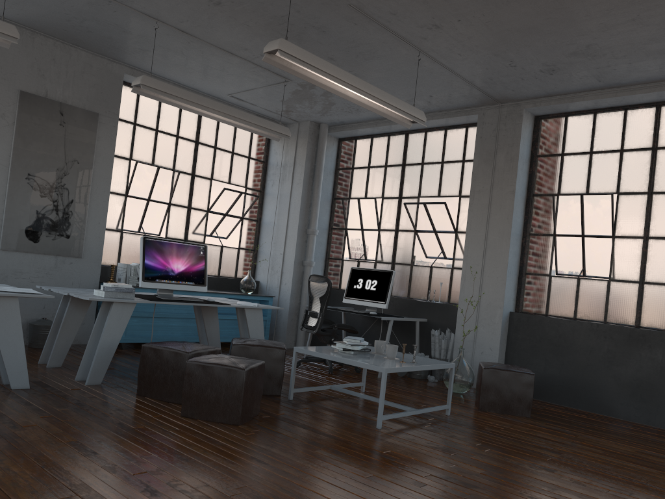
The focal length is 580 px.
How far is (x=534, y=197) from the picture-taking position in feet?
21.6

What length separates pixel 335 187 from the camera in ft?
28.4

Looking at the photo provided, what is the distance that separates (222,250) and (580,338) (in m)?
4.85

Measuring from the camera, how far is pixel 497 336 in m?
6.38

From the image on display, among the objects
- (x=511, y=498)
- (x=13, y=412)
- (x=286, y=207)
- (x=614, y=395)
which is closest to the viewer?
(x=511, y=498)

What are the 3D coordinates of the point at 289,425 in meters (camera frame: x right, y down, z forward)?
(-0.30, 1.12, 4.03)

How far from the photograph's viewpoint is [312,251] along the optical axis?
324 inches

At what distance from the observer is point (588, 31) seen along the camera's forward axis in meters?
4.65

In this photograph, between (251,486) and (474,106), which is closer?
(251,486)

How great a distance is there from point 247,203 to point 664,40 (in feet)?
17.8

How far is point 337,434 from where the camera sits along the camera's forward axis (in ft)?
12.9

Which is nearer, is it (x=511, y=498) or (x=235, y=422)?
(x=511, y=498)

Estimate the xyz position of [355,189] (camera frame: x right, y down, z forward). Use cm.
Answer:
(34, -111, 841)

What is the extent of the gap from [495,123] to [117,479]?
18.2 ft

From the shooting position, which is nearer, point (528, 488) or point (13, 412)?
point (528, 488)

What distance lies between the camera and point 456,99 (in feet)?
21.8

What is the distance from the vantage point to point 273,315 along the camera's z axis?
837 cm

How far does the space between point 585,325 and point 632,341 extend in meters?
0.47

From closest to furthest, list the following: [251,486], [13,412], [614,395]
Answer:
[251,486] < [13,412] < [614,395]

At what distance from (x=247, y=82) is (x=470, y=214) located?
10.1ft

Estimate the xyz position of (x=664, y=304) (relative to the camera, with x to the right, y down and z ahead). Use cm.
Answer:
(323, 38, 559)

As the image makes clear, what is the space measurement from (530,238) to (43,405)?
5.15 metres

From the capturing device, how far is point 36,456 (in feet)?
9.49
